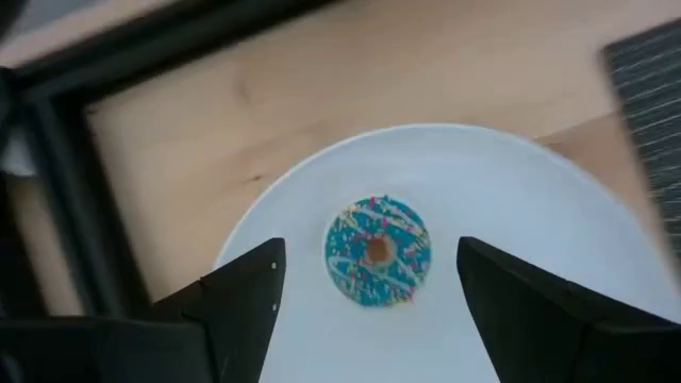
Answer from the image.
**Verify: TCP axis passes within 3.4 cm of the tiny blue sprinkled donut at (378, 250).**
Yes.

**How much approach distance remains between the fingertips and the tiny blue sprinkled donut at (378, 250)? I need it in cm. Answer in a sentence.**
For the fingertips to be even with the tiny blue sprinkled donut at (378, 250), the arm must advance 2.9 cm.

